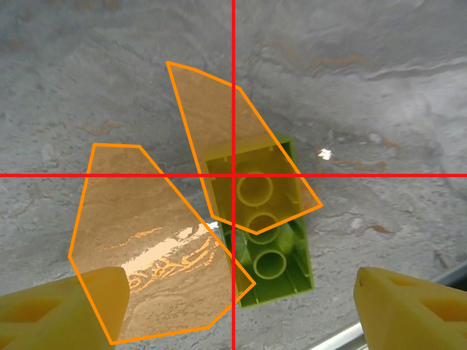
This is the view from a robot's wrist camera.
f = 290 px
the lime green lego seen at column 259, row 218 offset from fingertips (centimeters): right: 0.7, up: 0.7 and forward: 2.7
